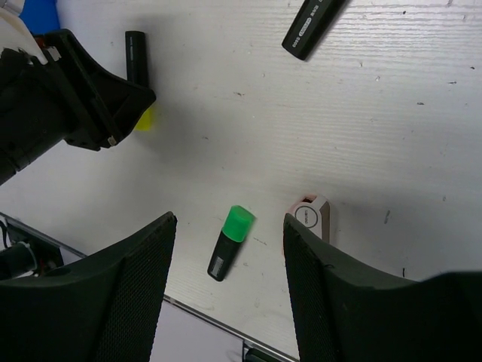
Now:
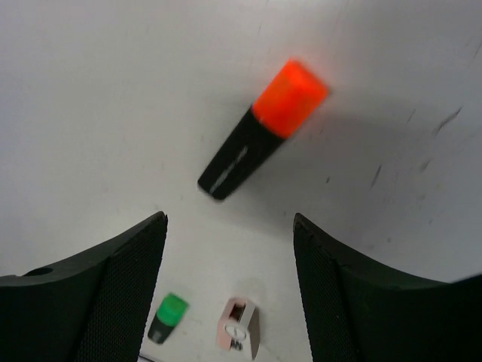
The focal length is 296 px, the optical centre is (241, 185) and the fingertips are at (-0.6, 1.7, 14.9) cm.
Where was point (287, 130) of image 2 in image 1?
out of view
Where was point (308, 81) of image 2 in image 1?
out of view
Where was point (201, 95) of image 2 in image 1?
out of view
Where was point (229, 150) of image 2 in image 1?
out of view
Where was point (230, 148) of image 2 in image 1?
out of view
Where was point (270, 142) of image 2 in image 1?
out of view
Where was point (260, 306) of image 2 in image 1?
[330, 201]
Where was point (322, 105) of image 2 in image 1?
out of view
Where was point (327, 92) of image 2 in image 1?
out of view
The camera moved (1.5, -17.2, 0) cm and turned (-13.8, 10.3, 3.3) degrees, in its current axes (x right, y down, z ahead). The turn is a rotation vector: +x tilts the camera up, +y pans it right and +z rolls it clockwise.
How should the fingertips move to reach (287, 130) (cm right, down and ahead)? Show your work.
Same point in image 1: out of view, so can't triangulate
Depth by eye ≈ 16.2 cm
Right of the camera = (x - centre x) * depth / focal length = (287 - 241) * 16.2 / 296 = 2.5 cm
Down from the camera = (y - centre y) * depth / focal length = (130 - 185) * 16.2 / 296 = -3.0 cm
From the fingertips = (right, down, depth) - fingertips = (2.5, -3.0, 16.2) - (-0.6, 1.7, 14.9) = (3.1, -4.7, 1.3) cm
If I closed now, would that point be between the fingertips? no
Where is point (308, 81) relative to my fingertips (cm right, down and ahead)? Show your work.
Same point in image 1: out of view, so can't triangulate
Depth by eye ≈ 14.9 cm
Right of the camera = (x - centre x) * depth / focal length = (308 - 241) * 14.9 / 296 = 3.4 cm
Down from the camera = (y - centre y) * depth / focal length = (81 - 185) * 14.9 / 296 = -5.2 cm
From the fingertips = (right, down, depth) - fingertips = (3.4, -5.2, 14.9) - (-0.6, 1.7, 14.9) = (4.0, -6.9, 0.0) cm
If I closed now, would that point be between the fingertips? no
